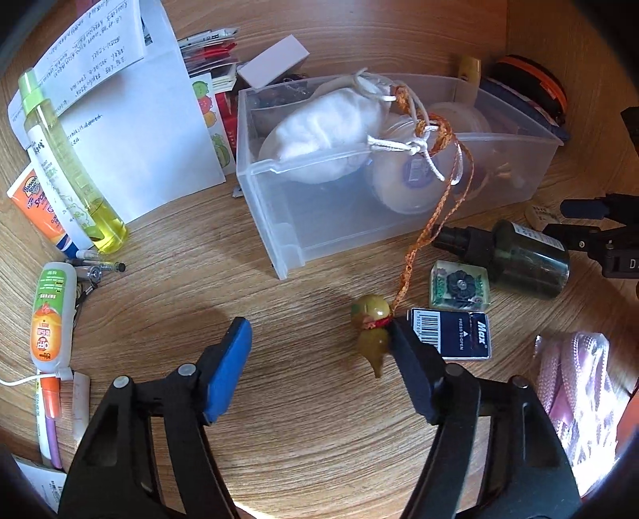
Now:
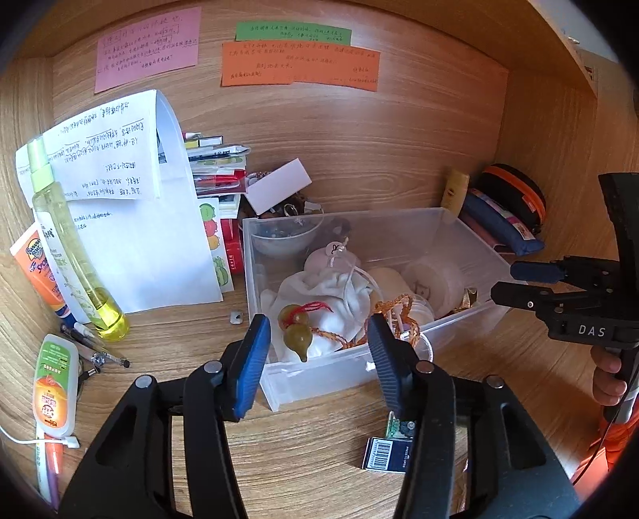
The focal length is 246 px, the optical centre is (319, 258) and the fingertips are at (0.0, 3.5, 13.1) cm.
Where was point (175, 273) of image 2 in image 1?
[172, 158]
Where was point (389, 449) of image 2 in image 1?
[437, 323]
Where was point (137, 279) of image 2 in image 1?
[134, 178]
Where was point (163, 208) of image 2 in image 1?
[152, 85]
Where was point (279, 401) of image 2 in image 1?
[288, 265]
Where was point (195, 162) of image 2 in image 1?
[185, 47]
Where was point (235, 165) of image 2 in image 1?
[223, 38]
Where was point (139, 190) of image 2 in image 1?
[123, 58]
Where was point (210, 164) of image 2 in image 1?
[199, 43]
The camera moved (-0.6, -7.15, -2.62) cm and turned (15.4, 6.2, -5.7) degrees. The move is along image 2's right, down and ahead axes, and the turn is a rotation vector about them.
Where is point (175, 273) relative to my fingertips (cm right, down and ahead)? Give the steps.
Same point in image 1: (172, 158)
Lens distortion: too large to triangulate
Estimated depth ≈ 21.3 cm
Right of the camera ≈ -14.2 cm
Down from the camera ≈ 1.4 cm
From the fingertips = (right, down, depth) - fingertips = (-14.2, 1.4, 21.3) - (0.0, 3.5, 13.1) = (-14.2, -2.1, 8.2) cm
Between the fingers? no
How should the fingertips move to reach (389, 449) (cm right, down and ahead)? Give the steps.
Same point in image 1: (437, 323)
Lens distortion: too large to triangulate
Estimated depth ≈ 13.3 cm
Right of the camera ≈ 5.0 cm
Down from the camera ≈ 13.8 cm
From the fingertips = (right, down, depth) - fingertips = (5.0, 13.8, 13.3) - (0.0, 3.5, 13.1) = (5.0, 10.3, 0.2) cm
Between the fingers? no
